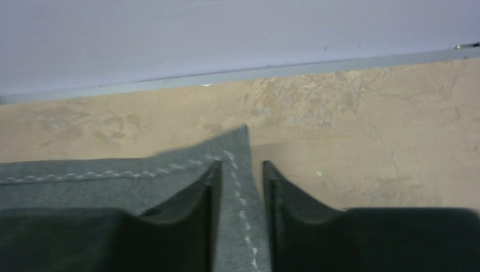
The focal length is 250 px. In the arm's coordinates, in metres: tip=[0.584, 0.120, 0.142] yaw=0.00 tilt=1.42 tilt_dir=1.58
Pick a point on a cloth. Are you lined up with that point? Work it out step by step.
Cloth: pixel (129, 184)
Where the gripper would land if lowered vertically: (248, 211)
Error right in the picture ≈ -0.133 m
Error up in the picture ≈ 0.032 m
Picture right, in the arm's axes = (cos(yaw), sin(yaw)) = (cos(0.00), sin(0.00)) = (1.000, 0.000)
Picture up, in the arm's axes = (-sin(yaw), cos(yaw)) = (0.000, 1.000)
Move = error right · picture right + error up · picture up = -0.133 · (1.000, 0.000) + 0.032 · (0.000, 1.000) = (-0.133, 0.032) m
Target = tip + move = (0.584, 0.120) + (-0.133, 0.032) = (0.451, 0.152) m
Distance to move = √((-0.133)² + 0.032²) = 0.137 m
Lined up (within 0.02 m)? 0.137 ≥ 0.02, so no
